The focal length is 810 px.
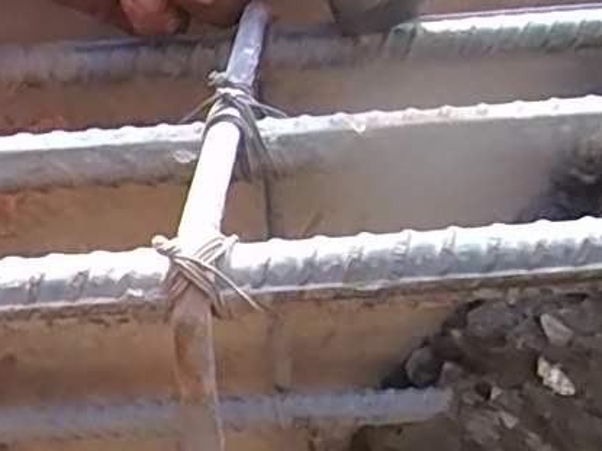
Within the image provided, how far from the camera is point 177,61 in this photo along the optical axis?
0.820ft

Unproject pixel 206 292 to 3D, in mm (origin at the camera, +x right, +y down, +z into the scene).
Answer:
(-17, 12, 145)

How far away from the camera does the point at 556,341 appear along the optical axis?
304 millimetres

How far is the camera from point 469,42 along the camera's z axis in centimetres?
25.9

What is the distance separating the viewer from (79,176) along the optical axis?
188mm

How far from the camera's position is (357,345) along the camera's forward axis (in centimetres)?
40.3

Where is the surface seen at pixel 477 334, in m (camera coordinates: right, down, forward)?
(0.071, 0.044, 0.344)

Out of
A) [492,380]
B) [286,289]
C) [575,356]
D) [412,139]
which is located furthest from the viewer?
[492,380]

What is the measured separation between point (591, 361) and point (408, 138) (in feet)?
0.46

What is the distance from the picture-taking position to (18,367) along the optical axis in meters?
0.39

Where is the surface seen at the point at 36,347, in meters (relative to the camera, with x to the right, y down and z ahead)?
(-0.129, 0.059, 0.387)

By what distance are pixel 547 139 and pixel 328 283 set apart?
75mm

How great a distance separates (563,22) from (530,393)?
142 millimetres

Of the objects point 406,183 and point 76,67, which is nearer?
point 406,183

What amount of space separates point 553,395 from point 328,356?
0.12m

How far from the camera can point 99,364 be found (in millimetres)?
391

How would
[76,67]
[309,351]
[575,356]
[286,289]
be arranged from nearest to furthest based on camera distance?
[286,289], [76,67], [575,356], [309,351]

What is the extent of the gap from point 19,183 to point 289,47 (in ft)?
0.34

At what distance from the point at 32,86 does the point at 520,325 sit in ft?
0.68

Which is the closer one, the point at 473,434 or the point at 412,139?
the point at 412,139

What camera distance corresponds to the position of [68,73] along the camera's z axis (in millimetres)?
247

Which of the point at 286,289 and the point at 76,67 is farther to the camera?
the point at 76,67

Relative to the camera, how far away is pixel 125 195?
19.2cm
